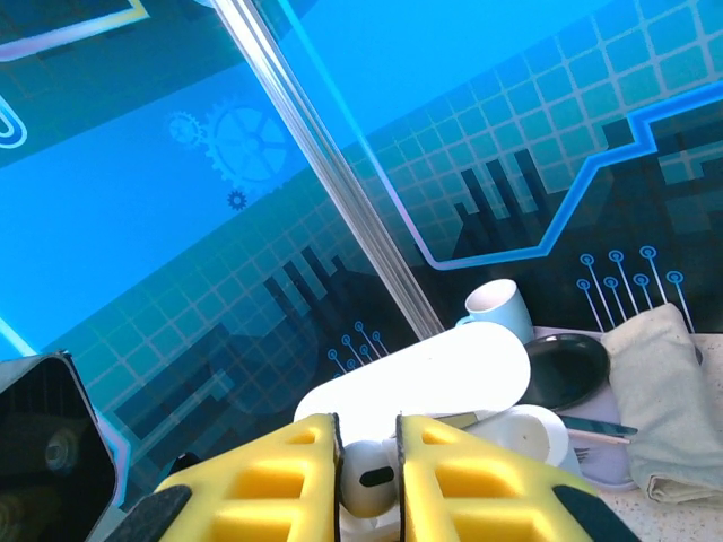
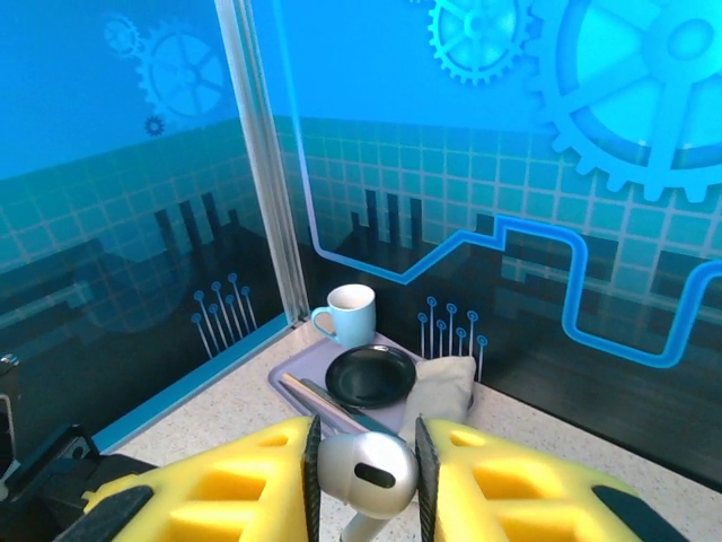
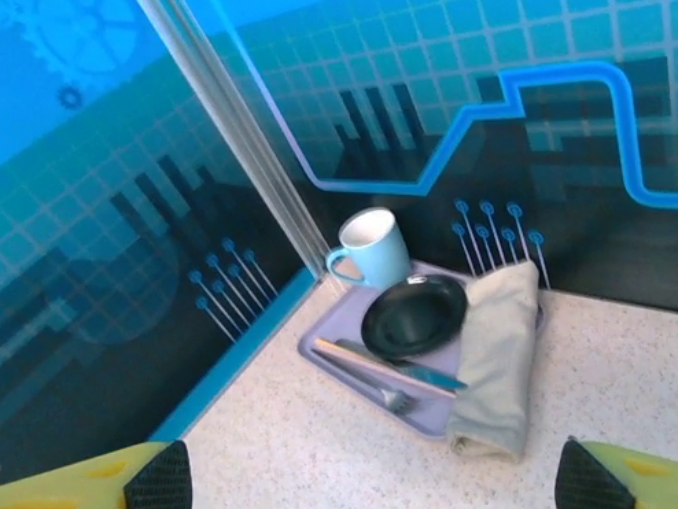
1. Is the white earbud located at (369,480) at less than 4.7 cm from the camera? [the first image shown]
no
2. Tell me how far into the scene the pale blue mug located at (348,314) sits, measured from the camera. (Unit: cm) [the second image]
Close to 76 cm.
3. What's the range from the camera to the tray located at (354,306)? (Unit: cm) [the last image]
Maybe 80 cm.
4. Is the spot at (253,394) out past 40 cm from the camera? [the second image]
yes
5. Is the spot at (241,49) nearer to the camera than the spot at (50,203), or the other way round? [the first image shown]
The spot at (50,203) is in front.
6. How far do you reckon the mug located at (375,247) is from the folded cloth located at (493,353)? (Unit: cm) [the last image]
The distance is about 22 cm.
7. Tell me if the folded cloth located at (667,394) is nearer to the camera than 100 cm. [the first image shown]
yes
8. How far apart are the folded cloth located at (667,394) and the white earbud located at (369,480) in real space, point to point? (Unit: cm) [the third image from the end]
Roughly 51 cm in a straight line.
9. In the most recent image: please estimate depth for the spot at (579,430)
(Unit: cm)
The spot at (579,430) sits about 51 cm away.
